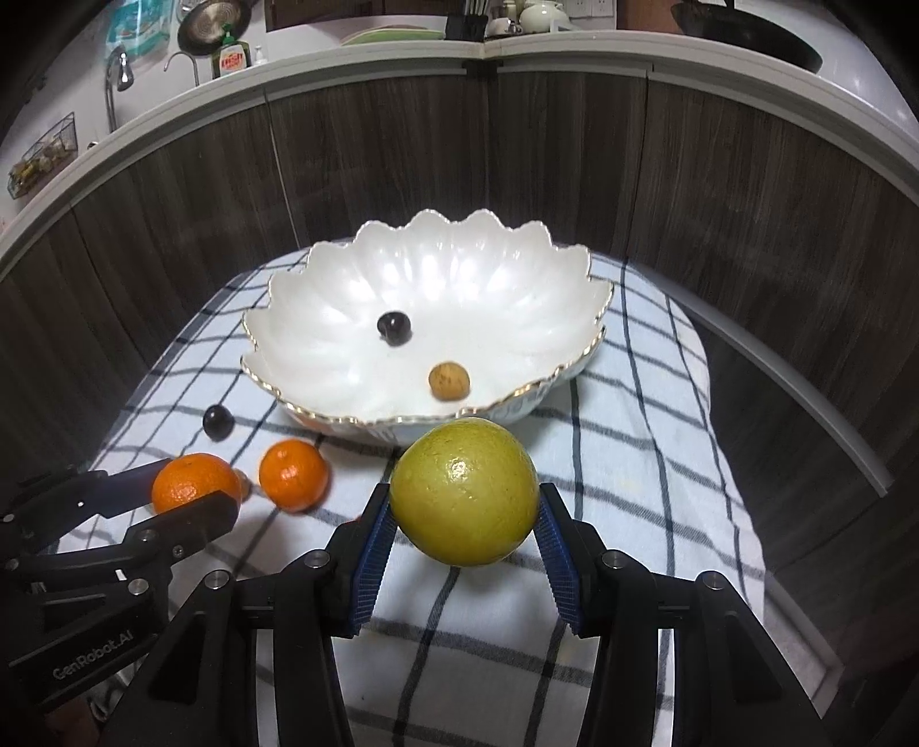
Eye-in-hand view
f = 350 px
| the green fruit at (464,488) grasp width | 4.3 cm |
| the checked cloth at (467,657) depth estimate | 13.7 cm |
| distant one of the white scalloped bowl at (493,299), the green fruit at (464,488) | the white scalloped bowl |
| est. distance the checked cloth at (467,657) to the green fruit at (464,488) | 11.2 cm |
